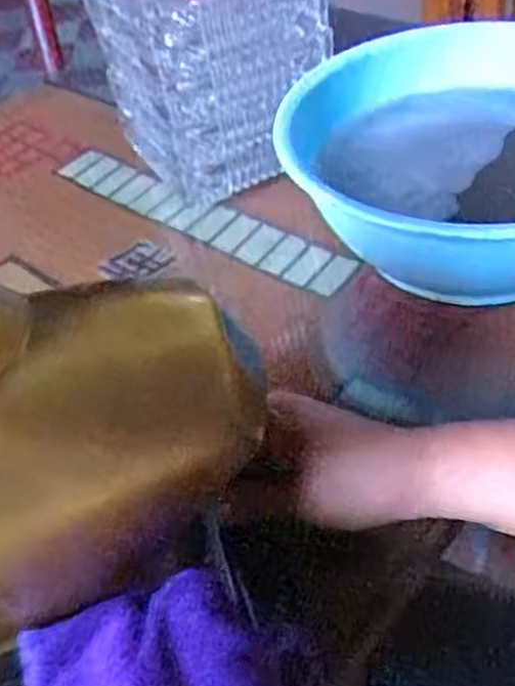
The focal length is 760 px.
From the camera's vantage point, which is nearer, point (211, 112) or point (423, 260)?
point (423, 260)

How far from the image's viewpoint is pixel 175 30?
0.55m

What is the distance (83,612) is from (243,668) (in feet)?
0.19

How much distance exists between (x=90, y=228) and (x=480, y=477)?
430 millimetres

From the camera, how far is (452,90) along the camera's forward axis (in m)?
0.61

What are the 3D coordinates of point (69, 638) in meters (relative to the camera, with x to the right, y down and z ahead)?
(-0.063, 0.099, 0.260)

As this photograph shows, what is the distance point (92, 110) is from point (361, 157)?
38.8cm

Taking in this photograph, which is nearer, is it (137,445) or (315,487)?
(137,445)

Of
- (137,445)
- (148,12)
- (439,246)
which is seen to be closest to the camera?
(137,445)

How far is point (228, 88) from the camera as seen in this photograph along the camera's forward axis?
1.939 ft

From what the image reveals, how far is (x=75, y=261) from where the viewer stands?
643 mm

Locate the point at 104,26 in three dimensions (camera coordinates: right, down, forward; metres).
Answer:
(-0.119, -0.249, 0.619)

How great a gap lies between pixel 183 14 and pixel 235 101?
0.08 meters

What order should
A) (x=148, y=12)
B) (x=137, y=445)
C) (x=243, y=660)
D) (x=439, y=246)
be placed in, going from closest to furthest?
1. (x=137, y=445)
2. (x=243, y=660)
3. (x=439, y=246)
4. (x=148, y=12)

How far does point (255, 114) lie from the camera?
61.3 centimetres

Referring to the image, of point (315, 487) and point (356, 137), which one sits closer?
point (315, 487)

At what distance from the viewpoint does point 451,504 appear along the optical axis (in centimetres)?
36.6

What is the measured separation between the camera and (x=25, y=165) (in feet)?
2.54

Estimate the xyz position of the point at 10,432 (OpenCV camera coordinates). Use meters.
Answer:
(-0.065, 0.024, 0.208)

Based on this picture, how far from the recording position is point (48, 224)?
26.95 inches

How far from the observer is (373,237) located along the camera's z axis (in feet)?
1.53

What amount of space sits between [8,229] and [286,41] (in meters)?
0.29

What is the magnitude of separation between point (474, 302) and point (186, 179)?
0.26 metres
